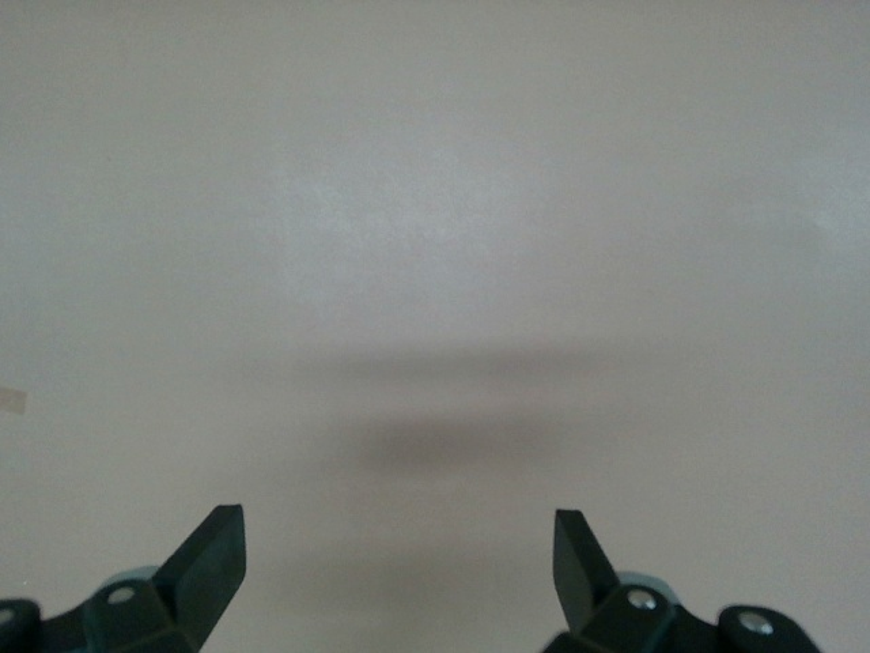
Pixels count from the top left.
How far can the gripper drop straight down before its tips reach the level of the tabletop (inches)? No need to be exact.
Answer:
approx. 14 inches
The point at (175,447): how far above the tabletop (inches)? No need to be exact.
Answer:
approx. 0 inches
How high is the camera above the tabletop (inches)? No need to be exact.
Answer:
approx. 21 inches
